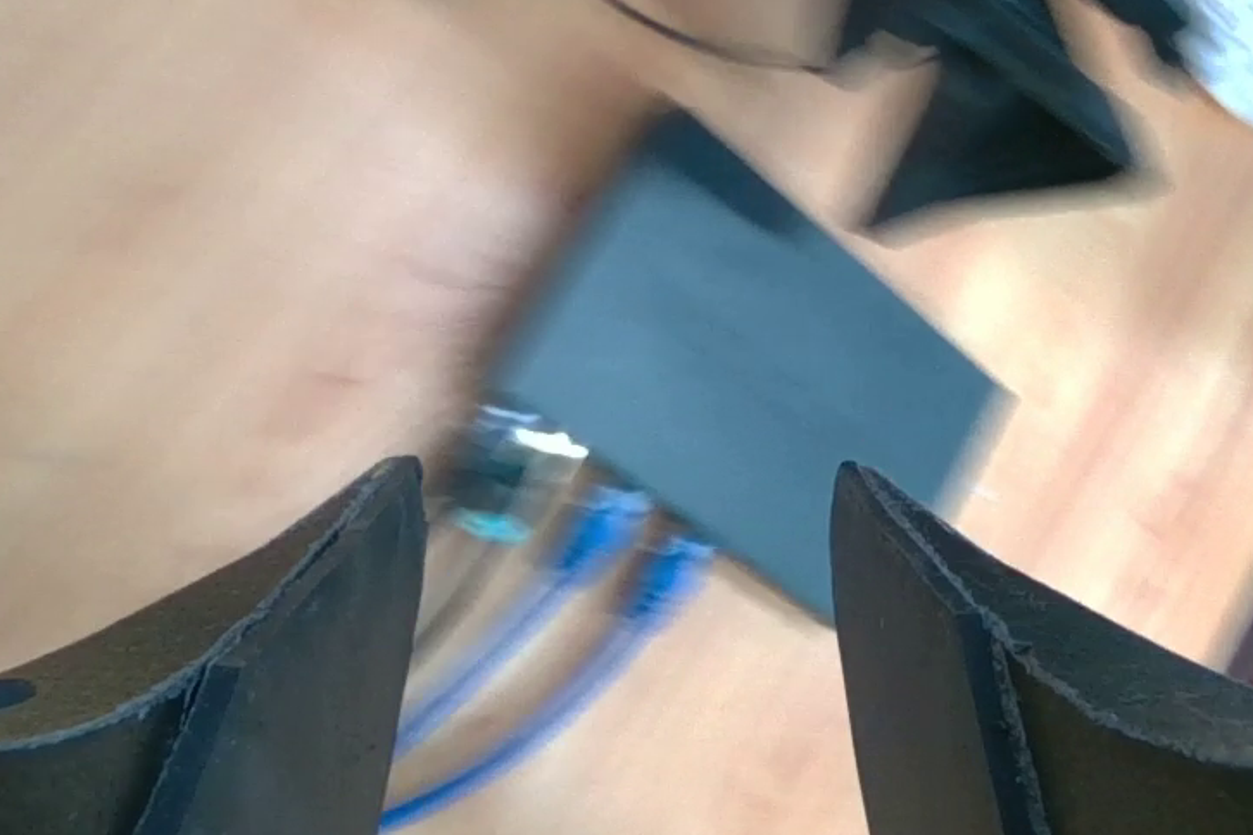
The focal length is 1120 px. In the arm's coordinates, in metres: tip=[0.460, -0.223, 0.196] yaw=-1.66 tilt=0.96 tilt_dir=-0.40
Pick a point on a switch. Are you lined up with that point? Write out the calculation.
Switch: pixel (730, 382)
Spot straight below the gripper: (366, 428)
Offset right in the picture ≈ 0.104 m
Offset up in the picture ≈ 0.014 m
Picture right, in the arm's axes = (cos(yaw), sin(yaw)) = (cos(-1.66), sin(-1.66)) = (-0.089, -0.996)
Picture up, in the arm's axes = (-sin(yaw), cos(yaw)) = (0.996, -0.089)
Move = offset right × picture right + offset up × picture up = 0.104 × (-0.089, -0.996) + 0.014 × (0.996, -0.089) = (0.005, -0.105) m
New position = tip + move = (0.460, -0.223) + (0.005, -0.105) = (0.465, -0.328) m
Length of the move = √(0.005² + (-0.105)²) = 0.105 m
Lined up (within 0.02 m)? 0.105 ≥ 0.02, so no
